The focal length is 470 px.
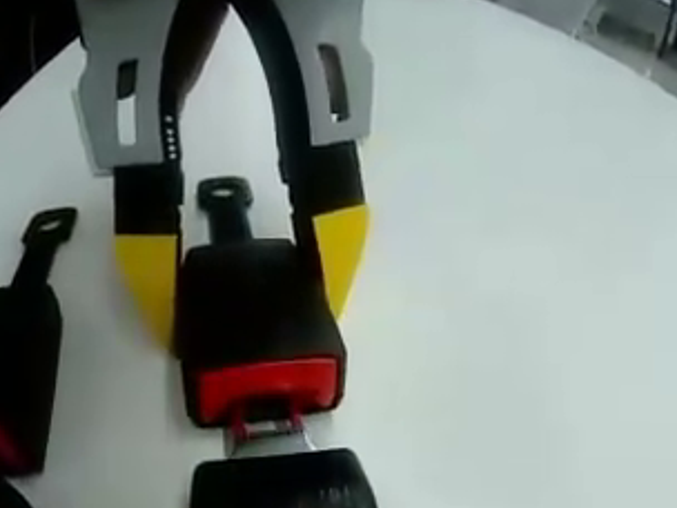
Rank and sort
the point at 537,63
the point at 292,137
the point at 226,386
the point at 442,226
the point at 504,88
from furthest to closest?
the point at 537,63, the point at 504,88, the point at 442,226, the point at 292,137, the point at 226,386

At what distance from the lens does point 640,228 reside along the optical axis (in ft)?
1.006

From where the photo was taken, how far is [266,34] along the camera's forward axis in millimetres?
141

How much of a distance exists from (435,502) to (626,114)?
0.623 m

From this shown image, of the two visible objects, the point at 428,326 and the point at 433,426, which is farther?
the point at 428,326

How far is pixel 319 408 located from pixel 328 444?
0.043 ft

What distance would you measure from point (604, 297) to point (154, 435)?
237 millimetres

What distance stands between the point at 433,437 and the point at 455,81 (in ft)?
1.386

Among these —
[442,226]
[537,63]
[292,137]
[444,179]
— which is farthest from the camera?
[537,63]

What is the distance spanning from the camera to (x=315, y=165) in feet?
0.516

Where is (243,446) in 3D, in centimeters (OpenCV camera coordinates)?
(-2.7, 5.6, 12.8)

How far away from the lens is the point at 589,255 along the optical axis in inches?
10.46

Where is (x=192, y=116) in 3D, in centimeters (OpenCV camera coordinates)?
(-10.9, -11.1, 34.8)

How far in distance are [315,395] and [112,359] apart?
0.269ft

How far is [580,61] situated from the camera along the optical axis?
2.594ft

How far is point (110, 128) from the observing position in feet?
0.420

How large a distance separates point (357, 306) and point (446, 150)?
182 millimetres

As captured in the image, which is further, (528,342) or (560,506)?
(528,342)

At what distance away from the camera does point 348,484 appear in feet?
0.375

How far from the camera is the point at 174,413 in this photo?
0.150 metres

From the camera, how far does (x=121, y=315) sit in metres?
0.182

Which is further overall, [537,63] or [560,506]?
[537,63]

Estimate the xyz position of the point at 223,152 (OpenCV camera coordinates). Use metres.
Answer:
(-0.073, -0.068, 0.301)
